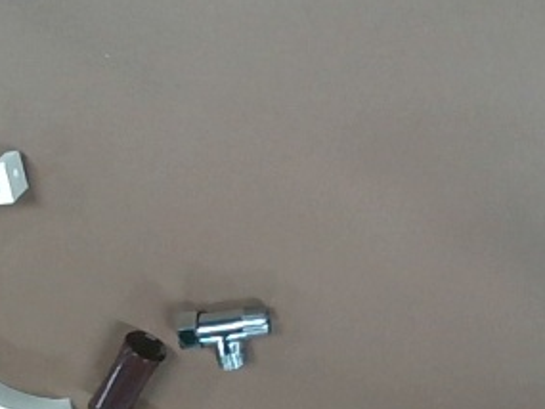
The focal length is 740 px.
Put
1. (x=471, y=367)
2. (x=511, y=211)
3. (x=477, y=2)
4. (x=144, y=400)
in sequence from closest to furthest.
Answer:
(x=477, y=2) → (x=511, y=211) → (x=471, y=367) → (x=144, y=400)

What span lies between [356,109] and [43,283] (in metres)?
0.233

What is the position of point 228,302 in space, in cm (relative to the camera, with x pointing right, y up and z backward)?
(-2.8, -6.4, -47.9)

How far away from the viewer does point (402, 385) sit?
0.480 metres

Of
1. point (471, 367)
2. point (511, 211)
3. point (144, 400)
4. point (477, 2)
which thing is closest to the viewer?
point (477, 2)

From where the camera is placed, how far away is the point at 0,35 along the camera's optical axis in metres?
0.450

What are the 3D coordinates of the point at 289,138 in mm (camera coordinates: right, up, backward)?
(11, 38, -445)

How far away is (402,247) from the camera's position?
45.4cm

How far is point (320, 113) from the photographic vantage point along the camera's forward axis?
0.439m

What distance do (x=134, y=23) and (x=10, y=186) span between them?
12.1 centimetres

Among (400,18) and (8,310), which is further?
(8,310)

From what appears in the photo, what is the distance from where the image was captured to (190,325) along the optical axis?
465mm

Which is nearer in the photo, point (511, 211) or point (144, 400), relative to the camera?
point (511, 211)

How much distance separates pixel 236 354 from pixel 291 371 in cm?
4.3

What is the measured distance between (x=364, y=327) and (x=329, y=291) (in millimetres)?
33

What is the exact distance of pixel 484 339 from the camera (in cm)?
46.4

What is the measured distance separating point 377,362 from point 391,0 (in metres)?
0.222

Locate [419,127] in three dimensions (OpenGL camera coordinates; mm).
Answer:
(86, 44, -434)

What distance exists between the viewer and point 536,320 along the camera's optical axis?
456mm

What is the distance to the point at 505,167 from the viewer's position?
17.08 inches

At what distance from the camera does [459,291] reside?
1.501 ft

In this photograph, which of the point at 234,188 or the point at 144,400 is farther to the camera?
the point at 144,400

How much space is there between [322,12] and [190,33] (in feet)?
0.248
